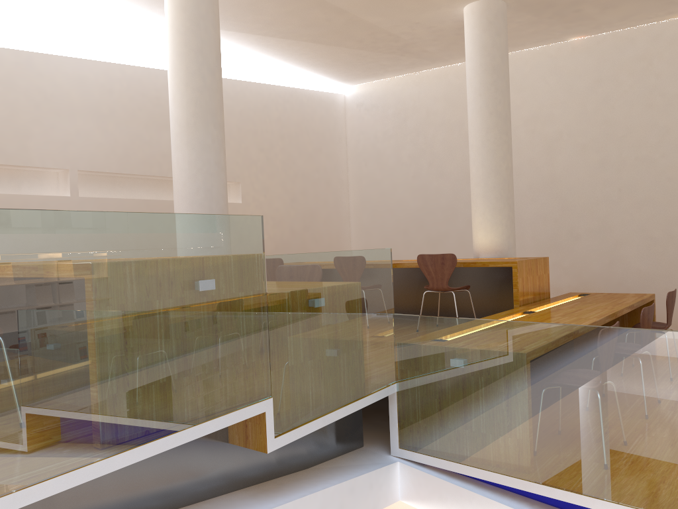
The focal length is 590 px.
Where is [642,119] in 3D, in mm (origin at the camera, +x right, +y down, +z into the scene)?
(3379, -1500, 6535)

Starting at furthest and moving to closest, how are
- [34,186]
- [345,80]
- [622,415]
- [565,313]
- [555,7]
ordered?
[345,80], [555,7], [34,186], [565,313], [622,415]

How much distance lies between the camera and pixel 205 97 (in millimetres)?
4581

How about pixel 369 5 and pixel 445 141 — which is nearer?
pixel 369 5

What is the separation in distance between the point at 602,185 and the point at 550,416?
4.83m

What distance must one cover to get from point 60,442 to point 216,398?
0.62 meters

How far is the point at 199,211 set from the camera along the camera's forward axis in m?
4.56

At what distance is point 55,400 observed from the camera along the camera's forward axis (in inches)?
66.6

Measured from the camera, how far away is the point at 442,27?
258 inches

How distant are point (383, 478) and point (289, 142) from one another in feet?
18.7

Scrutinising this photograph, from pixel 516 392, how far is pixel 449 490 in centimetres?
68

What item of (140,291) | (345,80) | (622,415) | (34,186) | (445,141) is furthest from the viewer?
(345,80)

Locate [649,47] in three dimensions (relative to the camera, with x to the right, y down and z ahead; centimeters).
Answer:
(342, -228, 646)

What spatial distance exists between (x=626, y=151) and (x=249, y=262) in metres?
5.71

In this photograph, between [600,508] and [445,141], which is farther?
[445,141]

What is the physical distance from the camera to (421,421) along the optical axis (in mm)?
3248

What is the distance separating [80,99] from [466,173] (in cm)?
477

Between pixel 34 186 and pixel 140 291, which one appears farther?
pixel 34 186

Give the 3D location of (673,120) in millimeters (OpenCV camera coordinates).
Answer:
(3617, -1442, 6346)

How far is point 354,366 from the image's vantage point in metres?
3.01

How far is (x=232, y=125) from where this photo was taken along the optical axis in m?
7.29

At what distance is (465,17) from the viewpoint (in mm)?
5994

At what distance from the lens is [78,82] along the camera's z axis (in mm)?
5743
